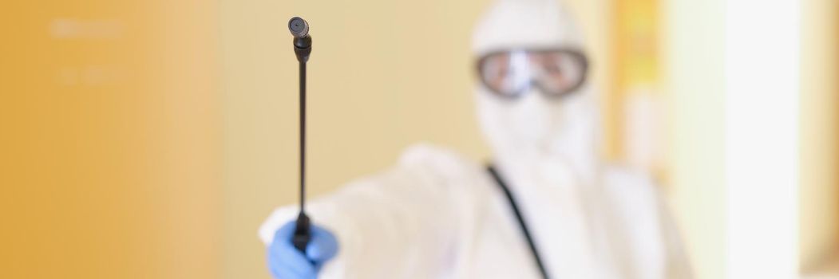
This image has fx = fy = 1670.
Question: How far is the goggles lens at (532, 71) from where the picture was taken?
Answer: I'd say 245.8 centimeters.

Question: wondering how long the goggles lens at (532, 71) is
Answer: Around 16.0 centimeters, longest side.

